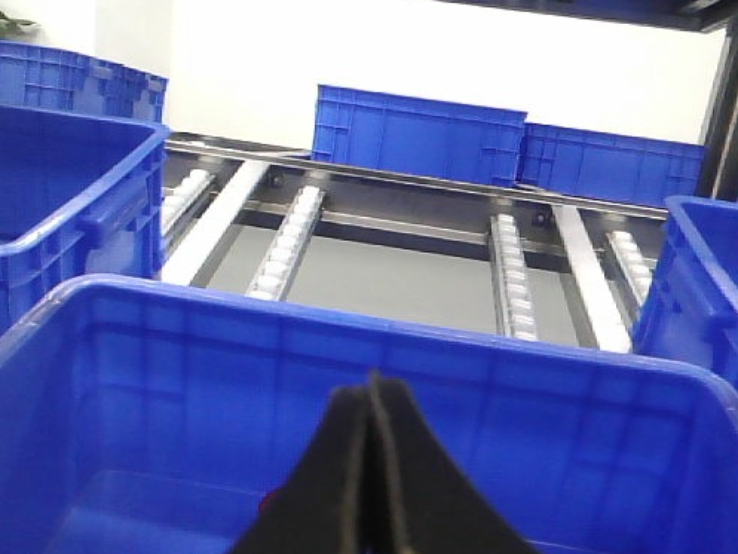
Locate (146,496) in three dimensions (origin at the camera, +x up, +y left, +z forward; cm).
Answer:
(-15.3, 15.6, 52.1)

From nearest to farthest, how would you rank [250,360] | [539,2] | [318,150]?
[250,360]
[318,150]
[539,2]

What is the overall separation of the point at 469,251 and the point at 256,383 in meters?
0.646

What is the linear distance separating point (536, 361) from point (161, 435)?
26.4 centimetres

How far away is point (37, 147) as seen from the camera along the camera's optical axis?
769 mm

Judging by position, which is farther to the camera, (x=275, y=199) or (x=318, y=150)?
(x=318, y=150)

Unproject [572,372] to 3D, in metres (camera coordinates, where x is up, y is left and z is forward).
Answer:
(-0.059, -0.127, 0.459)

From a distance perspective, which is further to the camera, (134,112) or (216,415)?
(134,112)

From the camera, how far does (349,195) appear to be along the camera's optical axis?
109.6 cm

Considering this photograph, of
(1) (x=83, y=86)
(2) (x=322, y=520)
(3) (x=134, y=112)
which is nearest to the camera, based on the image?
(2) (x=322, y=520)

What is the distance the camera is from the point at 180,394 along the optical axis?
0.499 m

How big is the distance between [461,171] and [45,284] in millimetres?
974

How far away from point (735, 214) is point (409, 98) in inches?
29.23

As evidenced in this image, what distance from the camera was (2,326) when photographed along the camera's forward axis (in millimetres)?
493

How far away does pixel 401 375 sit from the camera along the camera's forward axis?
47.2 centimetres

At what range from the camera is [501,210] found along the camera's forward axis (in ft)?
3.573

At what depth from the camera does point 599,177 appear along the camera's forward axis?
5.392 ft

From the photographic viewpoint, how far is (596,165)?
1.637 metres

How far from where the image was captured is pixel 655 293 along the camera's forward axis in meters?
0.727

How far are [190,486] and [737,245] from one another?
0.566 metres

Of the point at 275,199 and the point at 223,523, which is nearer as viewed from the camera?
the point at 223,523

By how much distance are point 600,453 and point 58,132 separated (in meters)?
0.610

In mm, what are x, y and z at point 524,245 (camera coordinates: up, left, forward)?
(46, -230, 1075)
